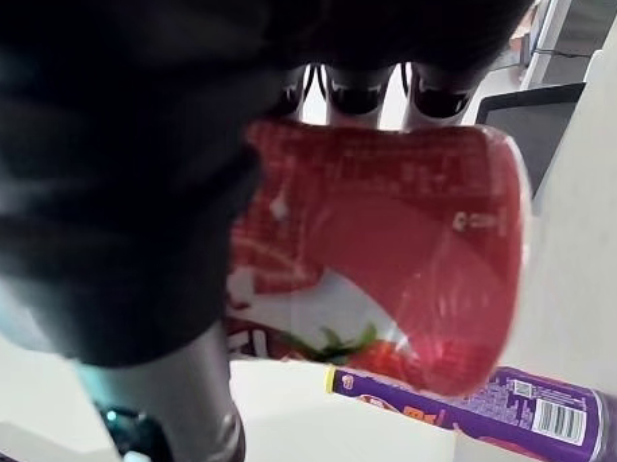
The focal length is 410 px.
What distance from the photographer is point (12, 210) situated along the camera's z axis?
50 mm

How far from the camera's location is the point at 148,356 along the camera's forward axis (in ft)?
0.210

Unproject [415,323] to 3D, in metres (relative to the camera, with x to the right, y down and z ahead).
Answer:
(0.023, 0.020, 0.087)

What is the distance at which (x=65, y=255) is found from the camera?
0.172ft

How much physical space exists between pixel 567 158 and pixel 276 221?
0.697m

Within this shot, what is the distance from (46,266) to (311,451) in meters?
0.846

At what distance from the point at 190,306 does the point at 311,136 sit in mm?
52

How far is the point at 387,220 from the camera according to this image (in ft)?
0.289

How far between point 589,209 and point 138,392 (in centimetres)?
54.3

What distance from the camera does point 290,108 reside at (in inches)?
4.87

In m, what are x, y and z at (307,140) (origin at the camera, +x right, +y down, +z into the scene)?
(0.000, -0.021, 0.096)

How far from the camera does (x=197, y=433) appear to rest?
0.246 ft

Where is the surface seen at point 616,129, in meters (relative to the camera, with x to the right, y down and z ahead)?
(0.333, -0.109, 0.474)

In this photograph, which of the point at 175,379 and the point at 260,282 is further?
the point at 260,282

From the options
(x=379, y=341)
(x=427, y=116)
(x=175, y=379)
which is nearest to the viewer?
(x=175, y=379)

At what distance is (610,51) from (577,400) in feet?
1.682

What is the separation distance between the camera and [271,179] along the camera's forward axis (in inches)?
3.56

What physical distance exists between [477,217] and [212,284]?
0.183 ft

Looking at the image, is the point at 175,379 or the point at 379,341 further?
the point at 379,341

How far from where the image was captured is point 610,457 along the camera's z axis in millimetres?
273

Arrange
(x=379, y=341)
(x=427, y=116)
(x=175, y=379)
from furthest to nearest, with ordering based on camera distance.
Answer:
(x=427, y=116), (x=379, y=341), (x=175, y=379)

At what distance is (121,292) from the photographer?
5.7cm
